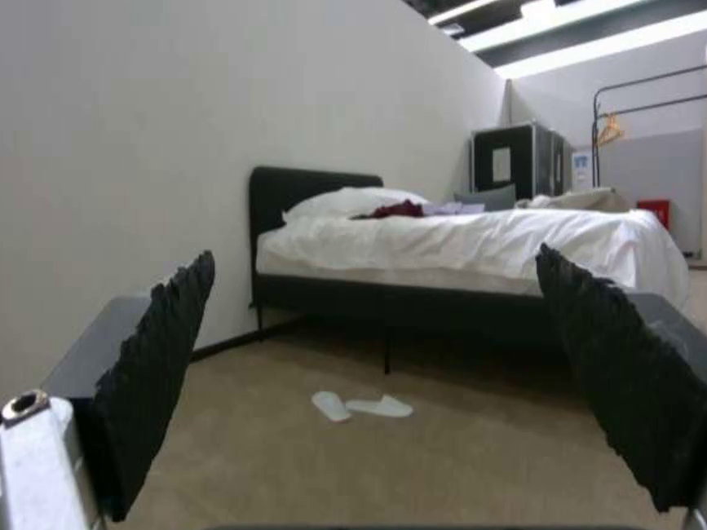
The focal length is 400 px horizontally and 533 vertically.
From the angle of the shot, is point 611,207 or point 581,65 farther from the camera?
point 581,65

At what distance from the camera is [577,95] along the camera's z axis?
5.30 metres

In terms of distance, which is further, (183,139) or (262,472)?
(183,139)

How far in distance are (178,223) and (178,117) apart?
423 millimetres

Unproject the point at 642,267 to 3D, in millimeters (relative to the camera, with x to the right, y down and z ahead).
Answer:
(874, 5, 1204)

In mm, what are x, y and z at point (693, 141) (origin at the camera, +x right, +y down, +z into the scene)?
(3866, -1055, 4555)

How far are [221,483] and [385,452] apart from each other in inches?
19.86

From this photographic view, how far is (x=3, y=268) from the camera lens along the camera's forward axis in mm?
1544

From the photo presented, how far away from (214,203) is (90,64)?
76.3 centimetres

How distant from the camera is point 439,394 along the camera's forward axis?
163.0 centimetres

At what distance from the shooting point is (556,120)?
548.6cm

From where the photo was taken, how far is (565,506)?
1.00 metres

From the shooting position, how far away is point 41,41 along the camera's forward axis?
5.340 feet

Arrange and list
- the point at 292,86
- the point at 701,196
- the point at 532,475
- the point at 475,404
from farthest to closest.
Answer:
the point at 701,196, the point at 292,86, the point at 475,404, the point at 532,475

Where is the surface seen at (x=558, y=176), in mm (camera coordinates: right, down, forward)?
(2632, -852, 5115)

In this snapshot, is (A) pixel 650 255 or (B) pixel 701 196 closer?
(A) pixel 650 255

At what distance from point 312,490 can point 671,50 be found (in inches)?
225.30

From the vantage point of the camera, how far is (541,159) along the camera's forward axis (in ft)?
15.26

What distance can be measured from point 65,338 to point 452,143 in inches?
155.06

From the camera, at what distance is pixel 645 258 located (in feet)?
4.06

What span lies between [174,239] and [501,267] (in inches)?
64.08

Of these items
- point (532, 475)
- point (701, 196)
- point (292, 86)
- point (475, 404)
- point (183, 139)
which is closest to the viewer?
point (532, 475)

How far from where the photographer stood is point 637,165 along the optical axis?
4913mm
